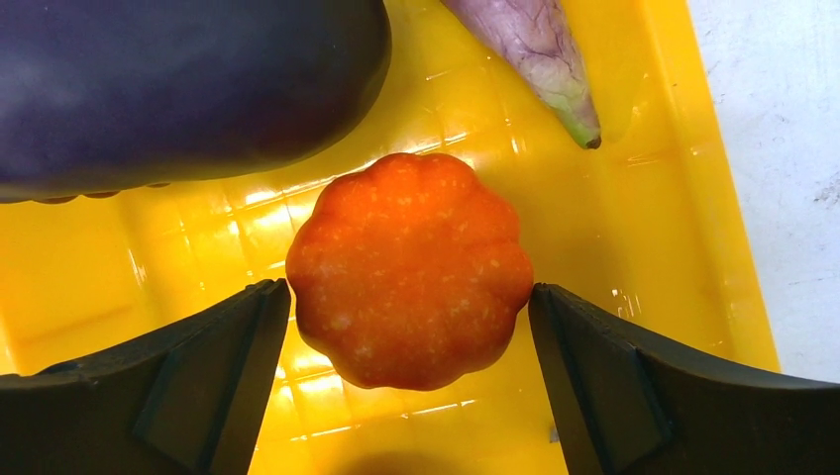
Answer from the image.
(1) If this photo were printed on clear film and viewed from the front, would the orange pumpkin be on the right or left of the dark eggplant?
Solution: right
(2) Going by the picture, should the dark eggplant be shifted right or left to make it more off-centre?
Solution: left
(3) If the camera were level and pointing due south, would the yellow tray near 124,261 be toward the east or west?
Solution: east
